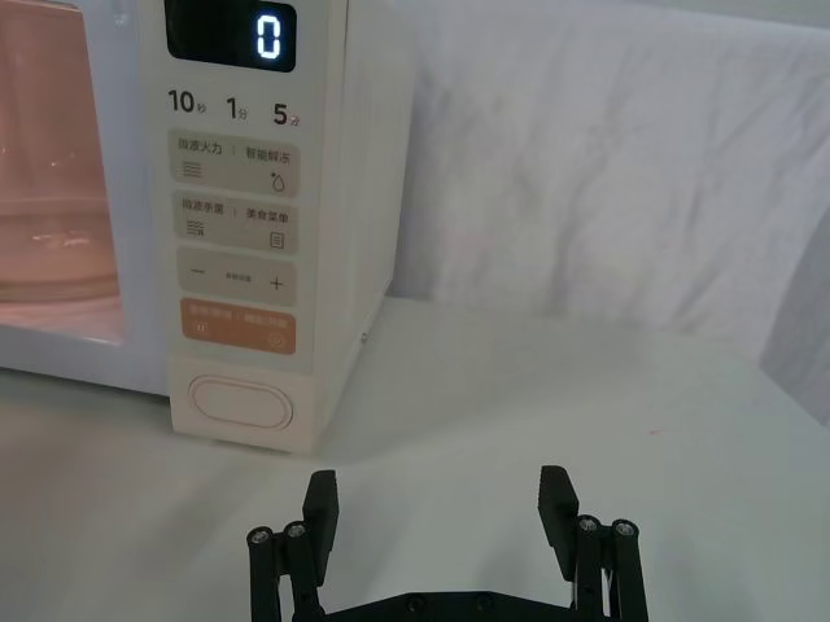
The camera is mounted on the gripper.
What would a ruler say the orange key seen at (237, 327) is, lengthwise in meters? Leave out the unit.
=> 0.058
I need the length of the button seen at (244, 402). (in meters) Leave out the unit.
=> 0.057
